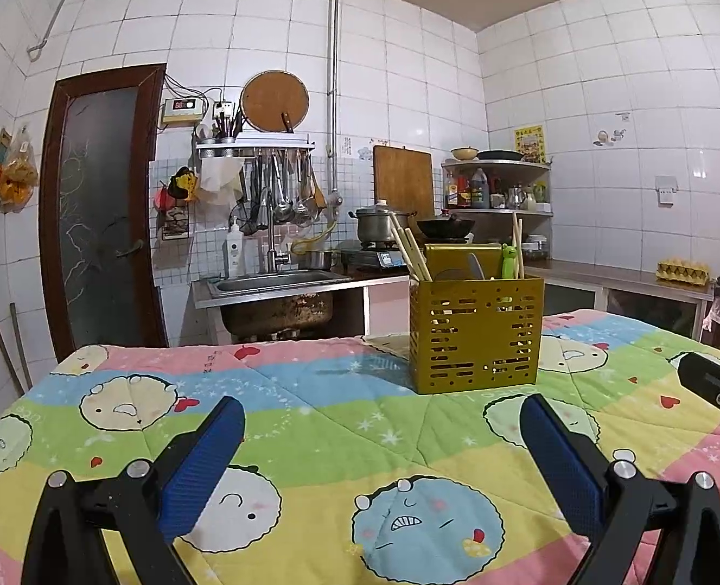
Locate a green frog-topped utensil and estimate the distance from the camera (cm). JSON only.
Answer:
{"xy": [509, 261], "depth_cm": 40.4}

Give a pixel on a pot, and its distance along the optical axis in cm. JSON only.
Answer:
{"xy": [378, 223], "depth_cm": 149.1}

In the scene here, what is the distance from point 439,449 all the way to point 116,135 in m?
1.79

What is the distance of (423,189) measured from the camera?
202.2 cm

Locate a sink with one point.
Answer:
[278,286]

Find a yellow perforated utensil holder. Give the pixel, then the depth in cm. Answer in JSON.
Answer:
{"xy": [476, 335], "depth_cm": 35.4}

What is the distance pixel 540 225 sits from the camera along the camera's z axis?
2049 mm

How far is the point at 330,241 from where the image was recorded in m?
1.76

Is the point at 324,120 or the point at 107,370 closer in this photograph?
the point at 107,370

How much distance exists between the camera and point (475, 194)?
2.06 m

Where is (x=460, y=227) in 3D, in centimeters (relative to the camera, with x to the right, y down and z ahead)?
(51.4, -33.8, 165.7)

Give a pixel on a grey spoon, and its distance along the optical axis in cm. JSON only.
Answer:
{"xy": [476, 268], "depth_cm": 37.4}

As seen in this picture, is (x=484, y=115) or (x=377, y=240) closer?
(x=377, y=240)

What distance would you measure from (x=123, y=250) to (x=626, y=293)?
7.829 feet

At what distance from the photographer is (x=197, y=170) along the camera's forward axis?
1.30 m

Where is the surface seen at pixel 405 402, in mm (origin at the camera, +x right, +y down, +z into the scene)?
(47, 116, 339)

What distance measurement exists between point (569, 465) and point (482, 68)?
300.6 centimetres

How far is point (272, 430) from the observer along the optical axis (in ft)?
0.96

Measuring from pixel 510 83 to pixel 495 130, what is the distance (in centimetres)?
42.3

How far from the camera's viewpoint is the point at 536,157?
77.80 inches

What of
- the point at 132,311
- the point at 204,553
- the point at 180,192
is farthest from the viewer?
the point at 132,311

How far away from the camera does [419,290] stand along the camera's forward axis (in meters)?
0.35
